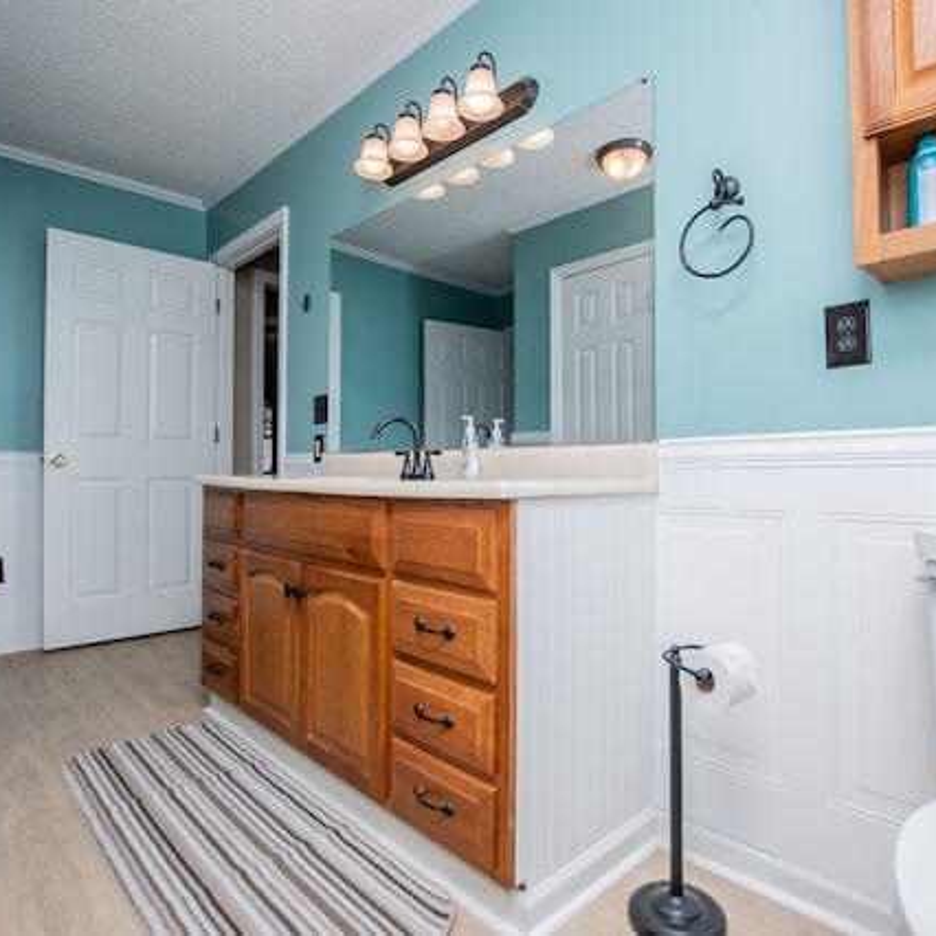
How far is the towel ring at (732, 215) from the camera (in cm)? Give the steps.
Edge pixels: (737, 177), (686, 273)
True size ≈ 23.2 cm
Size in pixels = √((737 - 686)² + (273 - 177)²) = 109 px
Focal length ≈ 630 px
Distance from the camera = focal length × true size / size in pixels = 630 × 23.2 / 109 = 134.1 cm
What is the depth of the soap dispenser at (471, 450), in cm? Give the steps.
Edge pixels: (470, 414), (471, 479)
True size ≈ 18.9 cm
Size in pixels = √((471 - 470)² + (479 - 414)²) = 65 px
Distance from the camera = focal length × true size / size in pixels = 630 × 18.9 / 65 = 183.2 cm
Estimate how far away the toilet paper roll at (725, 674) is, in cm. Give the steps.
Edge pixels: (682, 663), (756, 663)
True size ≈ 12.9 cm
Size in pixels = 756 - 682 = 74 px
Distance from the camera = focal length × true size / size in pixels = 630 × 12.9 / 74 = 109.8 cm
